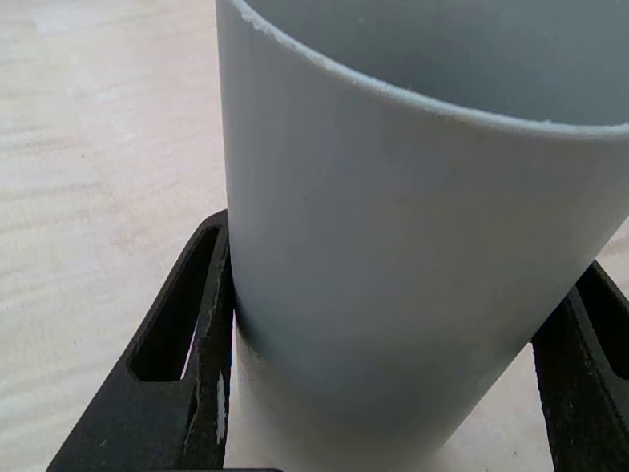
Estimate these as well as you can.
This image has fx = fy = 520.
Comparing how far the spot at pixel (263, 332) and the spot at pixel (170, 18) are from the camera, the nearer is the spot at pixel (263, 332).
Comparing how far the spot at pixel (543, 230) and the spot at pixel (54, 59) are from the camera, the nearer is the spot at pixel (543, 230).
Comparing how far the spot at pixel (110, 177) and the spot at pixel (301, 233) are from the camera, the nearer is the spot at pixel (301, 233).
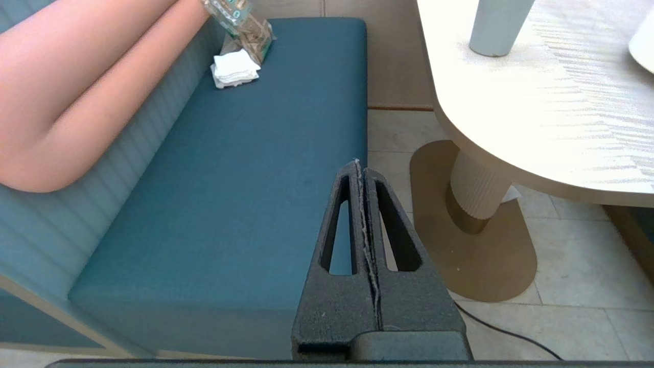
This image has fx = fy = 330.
Comparing how far the spot at pixel (92, 73) and the spot at pixel (585, 75) are from the camera, the nearer is the spot at pixel (585, 75).
Comparing how far the spot at pixel (454, 84) and the spot at pixel (331, 51) are from the camera, the nearer is the spot at pixel (454, 84).
Comparing how far the spot at pixel (67, 87) and the spot at pixel (495, 114) are from the camera, the nearer is the spot at pixel (495, 114).
